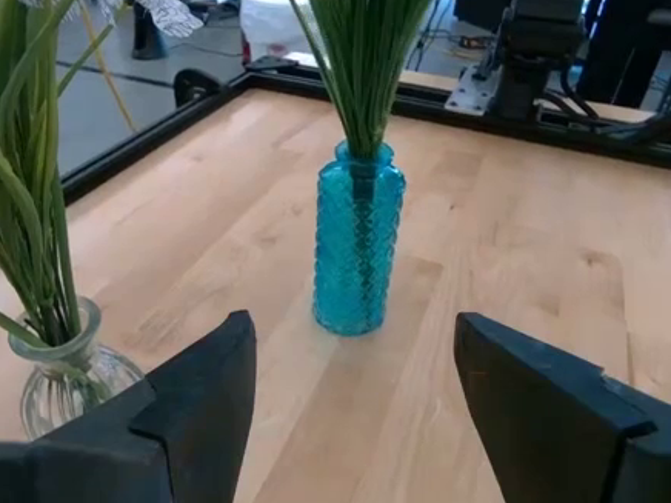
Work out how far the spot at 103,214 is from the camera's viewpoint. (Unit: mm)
approx. 452 mm
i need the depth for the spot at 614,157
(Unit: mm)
approx. 594 mm
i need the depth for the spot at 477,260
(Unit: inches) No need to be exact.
approx. 17 in
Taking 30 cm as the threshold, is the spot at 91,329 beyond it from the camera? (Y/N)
N
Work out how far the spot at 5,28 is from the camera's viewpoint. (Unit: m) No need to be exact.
approx. 0.11 m
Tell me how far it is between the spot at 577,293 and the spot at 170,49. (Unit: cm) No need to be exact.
approx. 369 cm
